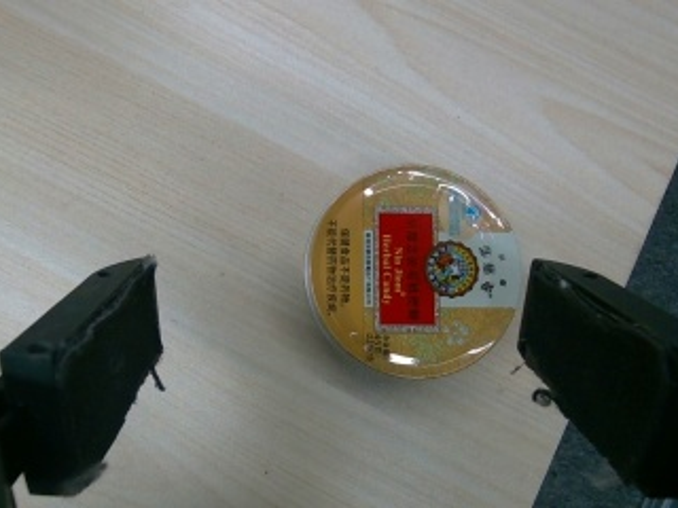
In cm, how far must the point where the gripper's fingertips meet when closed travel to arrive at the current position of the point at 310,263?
3.3

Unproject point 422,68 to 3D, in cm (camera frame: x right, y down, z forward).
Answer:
(3.2, -7.2, 18.2)

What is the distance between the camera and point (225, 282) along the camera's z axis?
6.49 inches

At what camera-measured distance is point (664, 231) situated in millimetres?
757

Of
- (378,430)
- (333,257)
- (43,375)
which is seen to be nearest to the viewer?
(43,375)

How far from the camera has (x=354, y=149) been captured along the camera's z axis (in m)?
0.176

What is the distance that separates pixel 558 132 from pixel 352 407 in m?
0.131

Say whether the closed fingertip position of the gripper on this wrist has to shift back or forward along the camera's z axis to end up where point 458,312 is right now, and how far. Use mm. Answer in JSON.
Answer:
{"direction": "forward", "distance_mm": 36}

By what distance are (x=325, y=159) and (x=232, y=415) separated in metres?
0.099

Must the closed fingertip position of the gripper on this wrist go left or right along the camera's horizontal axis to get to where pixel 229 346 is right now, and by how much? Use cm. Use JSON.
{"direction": "left", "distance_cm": 3.8}

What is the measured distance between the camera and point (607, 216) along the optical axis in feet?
0.604

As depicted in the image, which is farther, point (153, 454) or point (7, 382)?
point (153, 454)

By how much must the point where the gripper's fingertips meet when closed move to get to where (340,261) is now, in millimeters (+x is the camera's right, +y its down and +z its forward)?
(1, -4, 33)

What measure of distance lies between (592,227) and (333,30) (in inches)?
4.92

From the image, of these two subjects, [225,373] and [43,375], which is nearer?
[43,375]

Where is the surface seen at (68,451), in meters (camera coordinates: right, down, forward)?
(-0.038, 0.028, 0.062)

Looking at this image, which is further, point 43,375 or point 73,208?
point 73,208

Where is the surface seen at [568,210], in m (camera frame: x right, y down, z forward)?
(0.087, -0.017, 0.183)

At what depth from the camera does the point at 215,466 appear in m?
0.158

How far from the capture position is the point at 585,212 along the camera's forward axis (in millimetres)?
183

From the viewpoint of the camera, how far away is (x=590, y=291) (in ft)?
0.273

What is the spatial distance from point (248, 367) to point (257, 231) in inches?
1.93

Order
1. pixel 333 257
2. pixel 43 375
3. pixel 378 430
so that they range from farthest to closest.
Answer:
pixel 378 430
pixel 333 257
pixel 43 375

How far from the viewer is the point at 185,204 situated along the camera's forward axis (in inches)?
6.54

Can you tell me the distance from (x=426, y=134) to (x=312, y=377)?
0.331 ft

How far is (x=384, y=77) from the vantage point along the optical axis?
0.180 meters

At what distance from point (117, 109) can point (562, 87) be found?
0.173 metres
